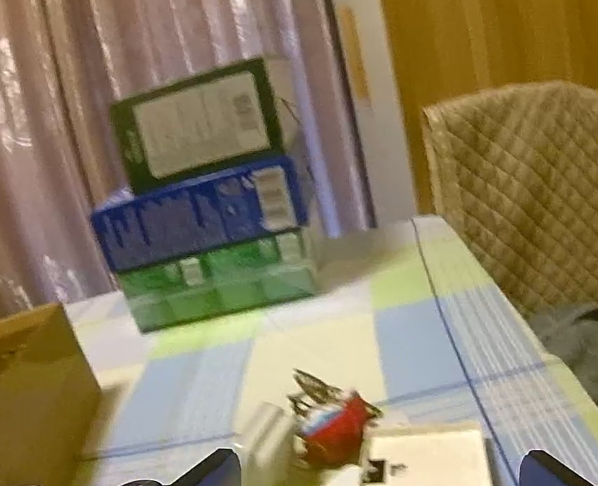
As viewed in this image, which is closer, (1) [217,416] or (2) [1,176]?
(1) [217,416]

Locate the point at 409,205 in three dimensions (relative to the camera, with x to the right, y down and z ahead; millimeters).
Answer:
(194, -69, 928)

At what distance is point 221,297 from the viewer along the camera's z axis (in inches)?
27.32

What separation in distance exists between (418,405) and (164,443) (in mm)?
248

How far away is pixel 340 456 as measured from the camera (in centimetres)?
37.9

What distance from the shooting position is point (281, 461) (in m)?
0.360

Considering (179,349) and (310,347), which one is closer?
(310,347)

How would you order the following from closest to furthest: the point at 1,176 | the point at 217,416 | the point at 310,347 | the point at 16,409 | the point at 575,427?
the point at 575,427 < the point at 16,409 < the point at 217,416 < the point at 310,347 < the point at 1,176

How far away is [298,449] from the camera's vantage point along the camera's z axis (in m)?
0.382

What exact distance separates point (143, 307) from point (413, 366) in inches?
15.56

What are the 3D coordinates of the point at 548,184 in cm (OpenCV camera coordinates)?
(39.5, -10.5, 77.8)

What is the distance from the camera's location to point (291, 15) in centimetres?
156.1

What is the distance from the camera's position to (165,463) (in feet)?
1.468

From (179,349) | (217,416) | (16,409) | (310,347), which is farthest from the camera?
(179,349)

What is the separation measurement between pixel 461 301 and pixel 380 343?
115 mm

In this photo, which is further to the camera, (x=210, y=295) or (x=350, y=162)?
(x=350, y=162)

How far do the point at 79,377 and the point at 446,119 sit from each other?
613 millimetres

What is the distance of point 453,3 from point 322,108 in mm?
899

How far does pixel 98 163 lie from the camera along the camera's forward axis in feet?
5.243

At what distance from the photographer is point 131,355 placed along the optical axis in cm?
67.3

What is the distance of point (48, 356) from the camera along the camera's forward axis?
1.610 ft

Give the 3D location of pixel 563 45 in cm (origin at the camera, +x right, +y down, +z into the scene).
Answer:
(42.7, -35.4, 76.8)

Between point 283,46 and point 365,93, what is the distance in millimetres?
522
